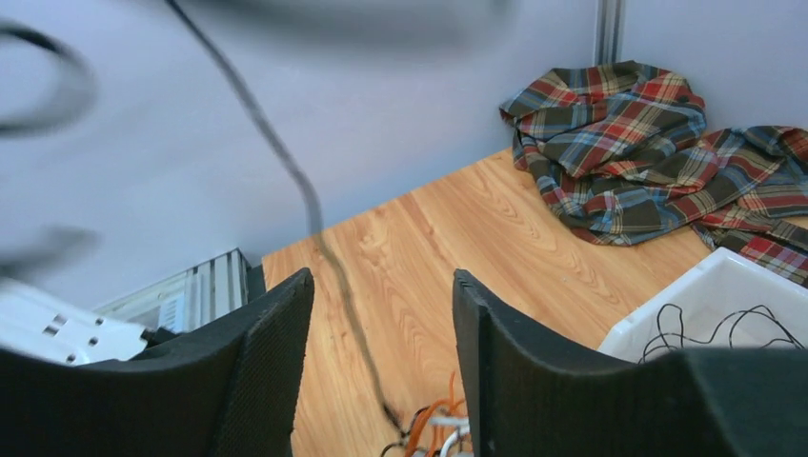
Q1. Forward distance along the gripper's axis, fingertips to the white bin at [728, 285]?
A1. 12.1 centimeters.

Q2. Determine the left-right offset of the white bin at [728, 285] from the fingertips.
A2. 30.9 centimeters right.

